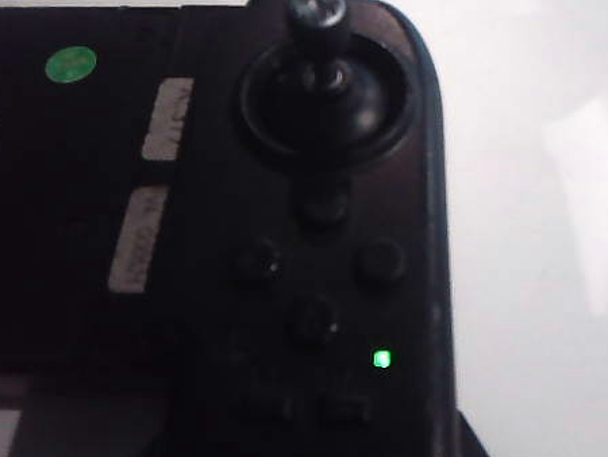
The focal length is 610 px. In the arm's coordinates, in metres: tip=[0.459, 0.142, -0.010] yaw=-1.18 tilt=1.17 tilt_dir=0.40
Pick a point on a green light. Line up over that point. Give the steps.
Green light: pixel (381, 360)
Going straight down, the gripper lands at: (319, 419)
Error right in the picture ≈ 0.011 m
Error up in the picture ≈ 0.002 m
Picture right, in the arm's axes = (cos(yaw), sin(yaw)) = (cos(-1.18), sin(-1.18)) = (0.381, -0.925)
Picture up, in the arm's axes = (-sin(yaw), cos(yaw)) = (0.925, 0.381)
Move = error right × picture right + error up × picture up = 0.011 × (0.381, -0.925) + 0.002 × (0.925, 0.381) = (0.006, -0.009) m
New position = tip + move = (0.459, 0.142) + (0.006, -0.009) = (0.465, 0.133) m
Distance to move = √(0.006² + (-0.009)²) = 0.011 m
Already lined up (within 0.02 m)? 0.011 < 0.02, so yes
